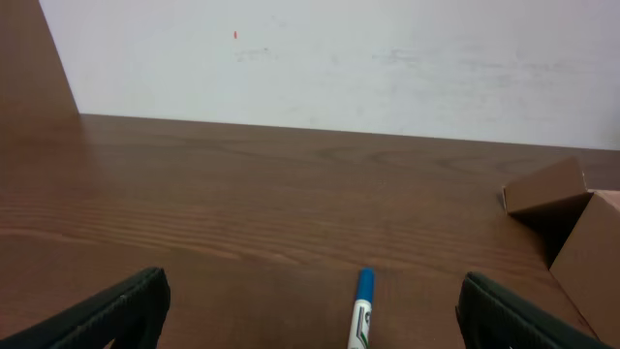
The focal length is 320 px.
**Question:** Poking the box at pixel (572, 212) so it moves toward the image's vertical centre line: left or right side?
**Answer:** right

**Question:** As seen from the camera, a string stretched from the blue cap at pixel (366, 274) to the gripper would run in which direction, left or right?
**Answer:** left

